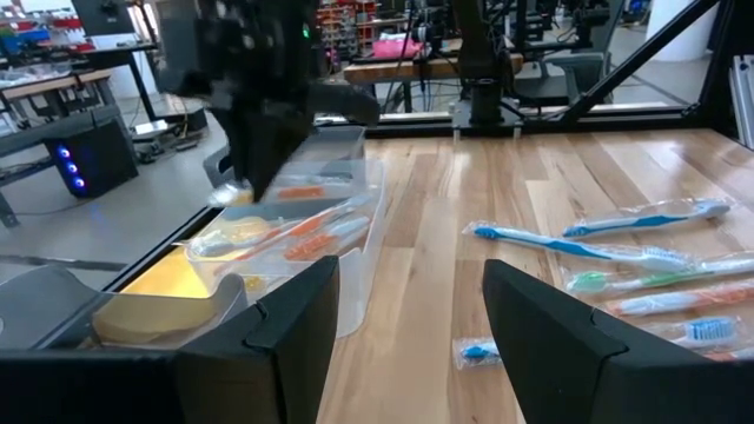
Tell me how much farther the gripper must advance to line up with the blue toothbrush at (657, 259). 19.9 cm.
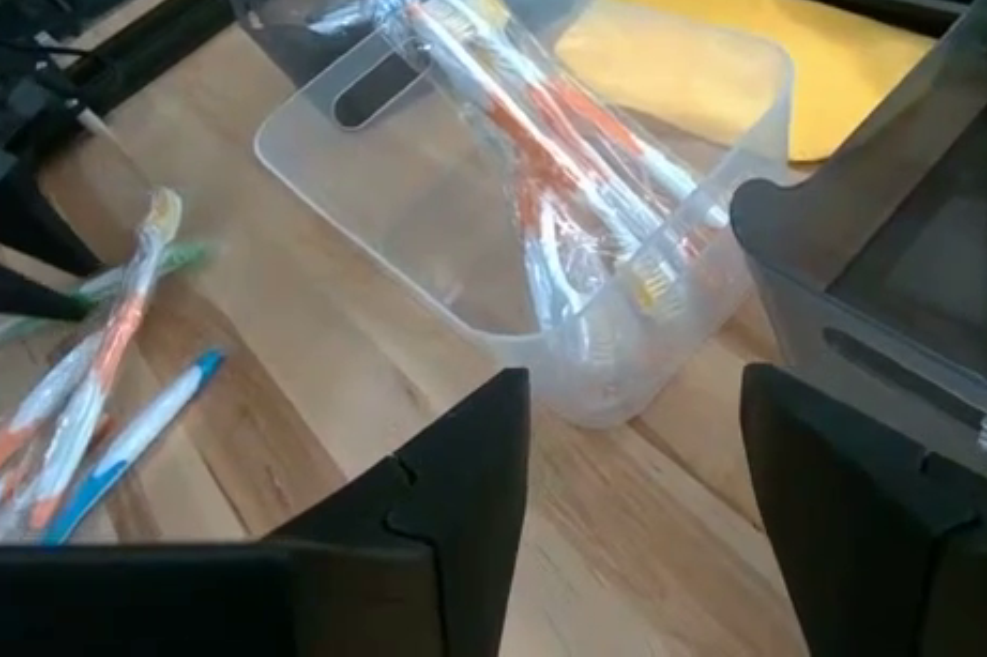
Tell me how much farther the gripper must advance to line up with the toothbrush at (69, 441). 17.8 cm.
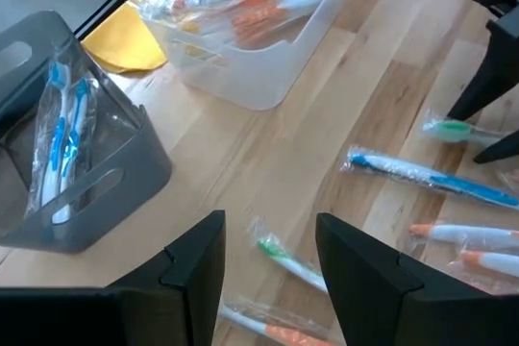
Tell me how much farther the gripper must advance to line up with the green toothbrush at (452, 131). 14.5 cm.
